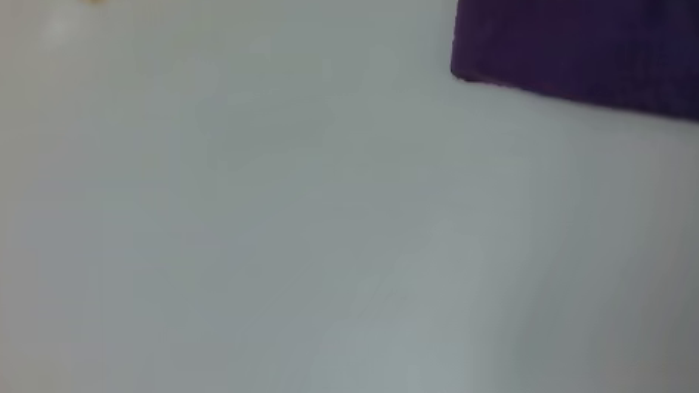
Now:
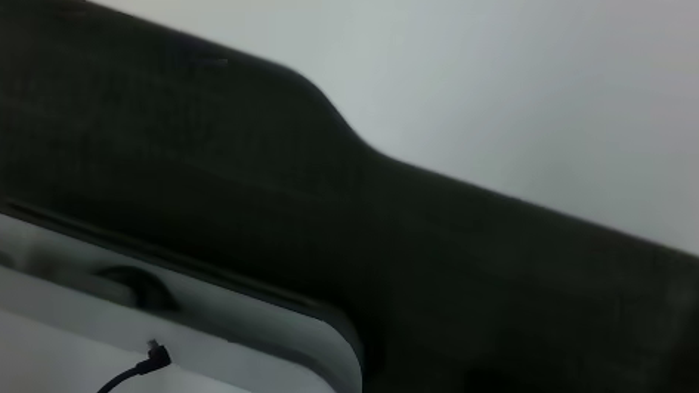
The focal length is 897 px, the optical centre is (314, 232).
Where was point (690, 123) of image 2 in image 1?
out of view
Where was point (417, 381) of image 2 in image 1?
out of view
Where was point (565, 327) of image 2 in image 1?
out of view
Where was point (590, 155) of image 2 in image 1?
out of view
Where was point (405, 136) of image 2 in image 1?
out of view
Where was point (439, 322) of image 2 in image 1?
out of view
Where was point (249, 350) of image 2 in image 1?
out of view
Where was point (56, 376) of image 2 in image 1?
out of view
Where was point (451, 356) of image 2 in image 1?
out of view
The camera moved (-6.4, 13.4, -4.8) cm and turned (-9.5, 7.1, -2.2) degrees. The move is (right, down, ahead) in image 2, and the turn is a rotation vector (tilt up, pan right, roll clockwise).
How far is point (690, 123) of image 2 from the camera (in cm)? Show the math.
In image 1: out of view, so can't triangulate
Depth by eye ~ 39.1 cm
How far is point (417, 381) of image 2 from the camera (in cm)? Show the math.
In image 1: out of view, so can't triangulate
Depth by eye ~ 112.9 cm
